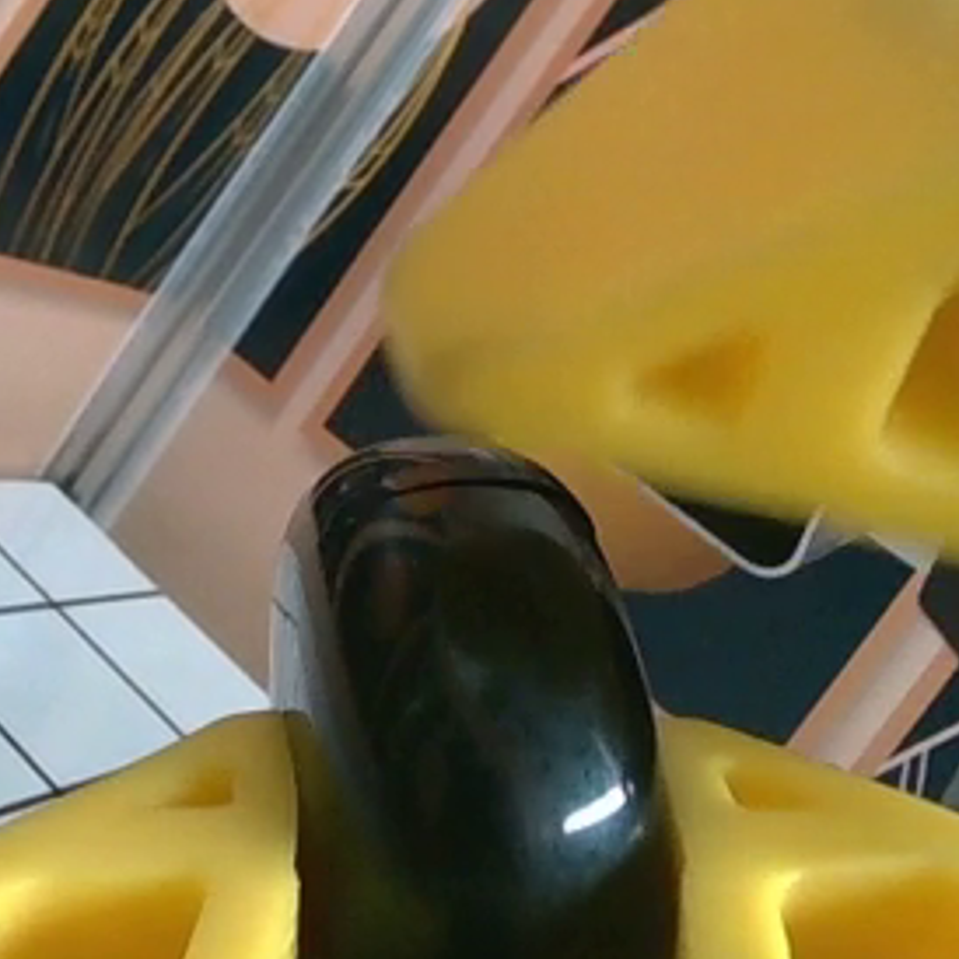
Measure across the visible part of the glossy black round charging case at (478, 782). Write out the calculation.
Actual size ≈ 1.9 cm
Edge pixels: (300, 792), (663, 773)
Size in pixels = √((663 − 300)² + (792 − 773)²) = 363 px
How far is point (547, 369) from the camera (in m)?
0.065
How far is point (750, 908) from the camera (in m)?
0.065
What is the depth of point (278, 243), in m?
0.826
